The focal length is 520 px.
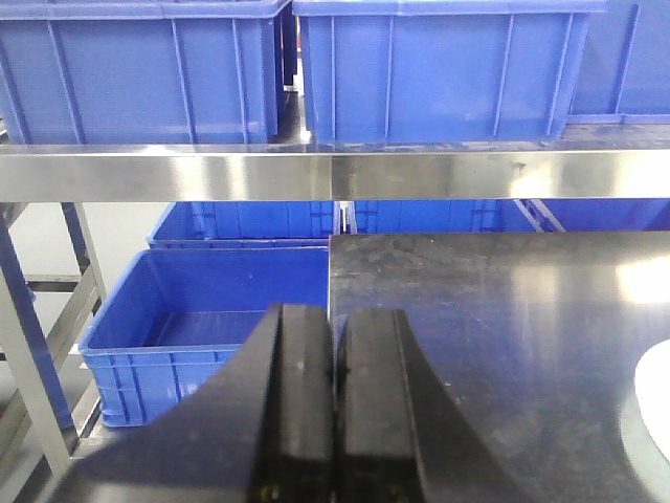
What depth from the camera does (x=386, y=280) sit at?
53.7cm

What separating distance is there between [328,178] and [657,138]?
1.340 feet

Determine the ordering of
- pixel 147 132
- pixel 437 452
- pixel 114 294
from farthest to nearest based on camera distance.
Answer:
pixel 114 294 > pixel 147 132 > pixel 437 452

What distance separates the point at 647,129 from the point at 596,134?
0.085 m

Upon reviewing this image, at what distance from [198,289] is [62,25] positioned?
0.706m

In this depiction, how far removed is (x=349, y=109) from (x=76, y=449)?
0.710 metres

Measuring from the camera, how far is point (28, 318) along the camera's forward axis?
73.7cm

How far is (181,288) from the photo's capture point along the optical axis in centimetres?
116.9

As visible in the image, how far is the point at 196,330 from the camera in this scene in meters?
1.136

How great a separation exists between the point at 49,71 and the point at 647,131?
73.8cm

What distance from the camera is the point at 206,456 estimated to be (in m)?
0.063

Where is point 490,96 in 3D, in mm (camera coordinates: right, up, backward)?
(199, 156, -614)

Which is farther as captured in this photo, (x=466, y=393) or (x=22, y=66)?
(x=22, y=66)

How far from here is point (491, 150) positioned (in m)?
0.590

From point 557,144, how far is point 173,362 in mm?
644

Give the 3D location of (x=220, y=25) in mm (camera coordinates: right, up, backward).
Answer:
(-111, 220, -564)

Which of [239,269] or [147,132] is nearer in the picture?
[147,132]

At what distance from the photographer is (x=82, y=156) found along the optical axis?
1.923 ft

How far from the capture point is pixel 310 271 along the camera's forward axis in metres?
1.147

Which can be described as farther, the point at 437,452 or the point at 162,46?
the point at 162,46

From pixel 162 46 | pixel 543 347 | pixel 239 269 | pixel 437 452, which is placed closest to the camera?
pixel 437 452

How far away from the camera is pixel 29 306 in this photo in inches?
28.93

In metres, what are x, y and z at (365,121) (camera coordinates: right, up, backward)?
(0.053, 0.131, -0.630)
